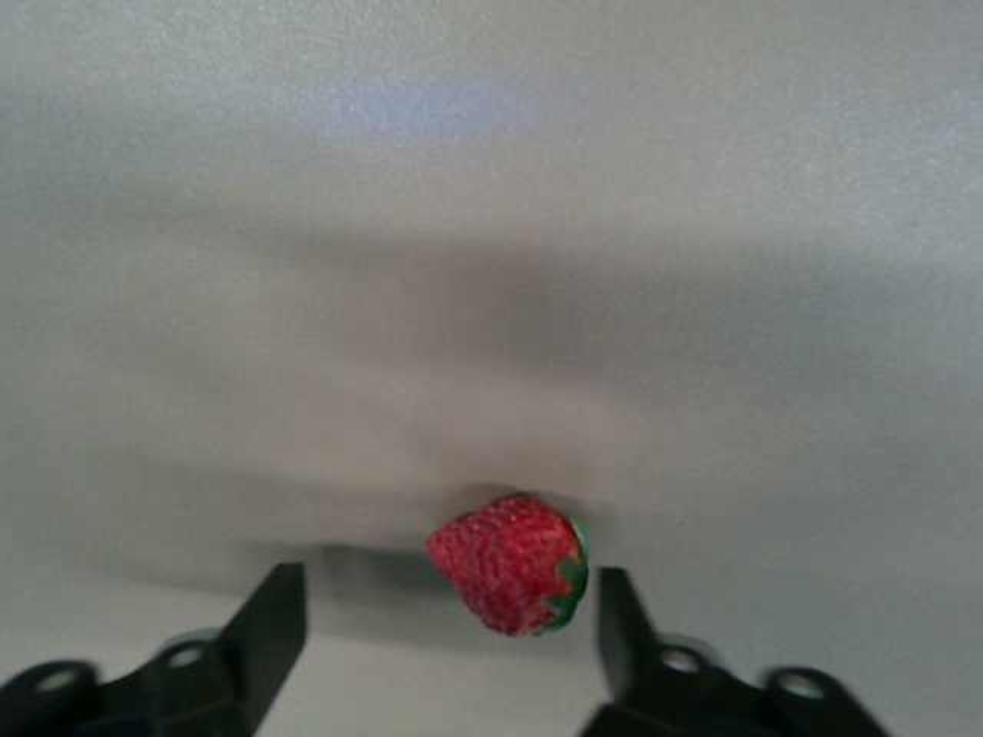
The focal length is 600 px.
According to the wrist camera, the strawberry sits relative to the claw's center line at 20 mm up.
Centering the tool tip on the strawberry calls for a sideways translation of 13 mm right.
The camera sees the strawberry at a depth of 134 mm.
